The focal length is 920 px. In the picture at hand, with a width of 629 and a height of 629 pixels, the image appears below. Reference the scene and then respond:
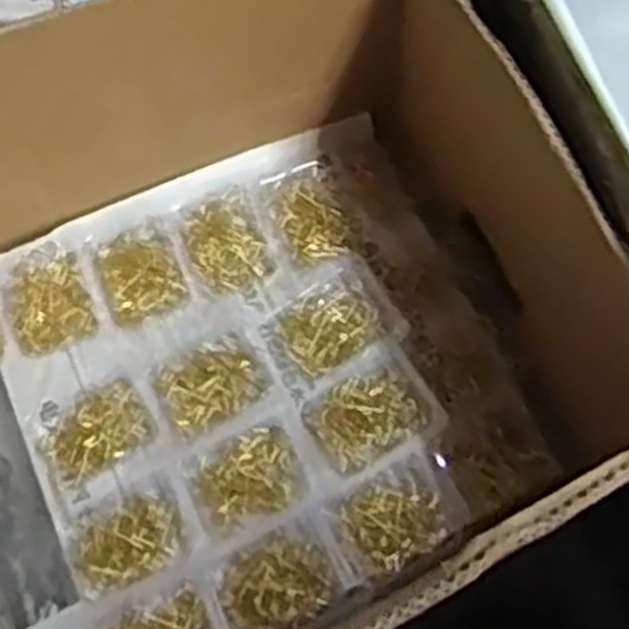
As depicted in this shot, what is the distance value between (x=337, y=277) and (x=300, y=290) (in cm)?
2.9

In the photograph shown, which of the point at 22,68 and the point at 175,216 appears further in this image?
the point at 175,216

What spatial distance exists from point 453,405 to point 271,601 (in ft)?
0.573

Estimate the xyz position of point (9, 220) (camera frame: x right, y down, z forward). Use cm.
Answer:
(-21.9, -6.8, 65.5)

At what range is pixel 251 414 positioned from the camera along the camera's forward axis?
64.4 cm

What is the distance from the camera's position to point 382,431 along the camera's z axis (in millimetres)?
641

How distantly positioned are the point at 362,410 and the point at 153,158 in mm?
235

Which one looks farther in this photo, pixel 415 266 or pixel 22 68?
pixel 415 266

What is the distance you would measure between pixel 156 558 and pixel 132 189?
0.261 m

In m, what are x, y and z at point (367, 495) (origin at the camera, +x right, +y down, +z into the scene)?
(0.035, 0.119, 0.630)

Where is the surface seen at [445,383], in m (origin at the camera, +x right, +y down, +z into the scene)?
(0.091, 0.047, 0.650)

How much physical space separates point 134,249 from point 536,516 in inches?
14.78

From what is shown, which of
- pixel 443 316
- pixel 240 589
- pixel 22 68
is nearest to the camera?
pixel 22 68

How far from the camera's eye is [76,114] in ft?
1.893

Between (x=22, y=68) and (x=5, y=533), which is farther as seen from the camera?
(x=5, y=533)

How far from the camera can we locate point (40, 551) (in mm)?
614

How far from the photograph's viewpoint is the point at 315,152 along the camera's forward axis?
28.01 inches

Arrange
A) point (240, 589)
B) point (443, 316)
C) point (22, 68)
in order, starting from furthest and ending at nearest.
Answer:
point (443, 316) → point (240, 589) → point (22, 68)

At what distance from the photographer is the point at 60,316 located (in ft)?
2.152

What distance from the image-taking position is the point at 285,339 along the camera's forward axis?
0.666 metres

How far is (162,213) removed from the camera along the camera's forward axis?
2.243ft

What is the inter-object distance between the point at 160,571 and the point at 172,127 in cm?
29.6

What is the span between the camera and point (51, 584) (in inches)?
23.95
